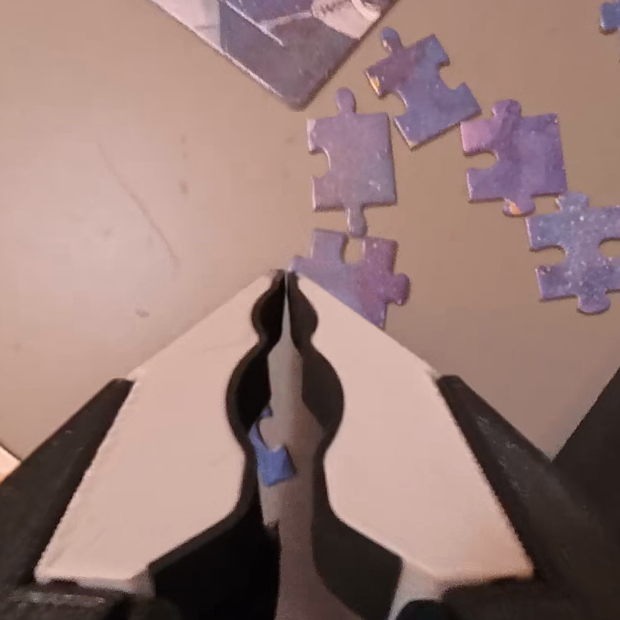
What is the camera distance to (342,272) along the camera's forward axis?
168 mm

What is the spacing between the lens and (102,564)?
0.06 metres

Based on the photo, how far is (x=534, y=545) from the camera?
0.07m

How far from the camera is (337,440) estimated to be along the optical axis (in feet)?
0.27

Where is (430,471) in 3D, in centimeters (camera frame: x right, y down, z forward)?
(1.8, 2.4, 7.7)

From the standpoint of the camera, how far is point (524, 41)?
18.1cm

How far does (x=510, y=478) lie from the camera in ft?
0.25

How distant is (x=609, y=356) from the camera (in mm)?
163

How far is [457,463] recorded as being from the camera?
0.08 metres

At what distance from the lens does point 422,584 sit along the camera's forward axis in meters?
0.06
